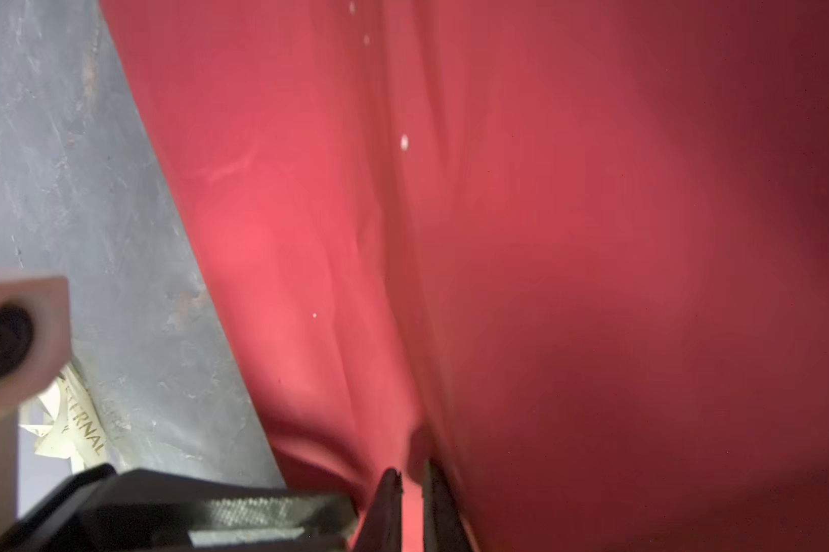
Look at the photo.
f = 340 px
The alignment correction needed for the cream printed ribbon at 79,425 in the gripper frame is 11 inches left and 5 inches down.
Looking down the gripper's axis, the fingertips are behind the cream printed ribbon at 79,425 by 6 inches.
